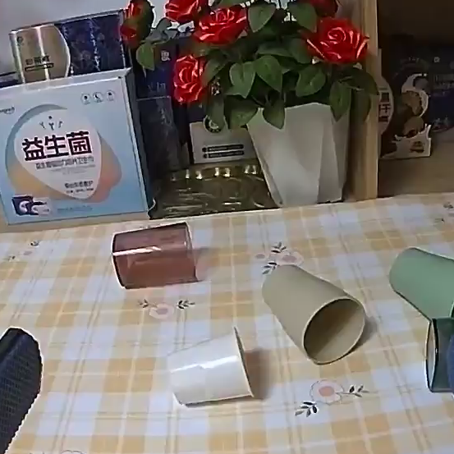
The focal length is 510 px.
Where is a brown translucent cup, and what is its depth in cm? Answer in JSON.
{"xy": [146, 255], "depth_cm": 58.8}
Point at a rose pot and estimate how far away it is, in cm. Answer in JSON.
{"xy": [301, 159], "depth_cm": 75.3}
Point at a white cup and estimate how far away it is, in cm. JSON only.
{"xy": [205, 370], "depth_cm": 41.1}
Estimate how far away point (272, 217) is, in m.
0.753
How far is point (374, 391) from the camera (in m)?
0.430
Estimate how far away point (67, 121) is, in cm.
78.8
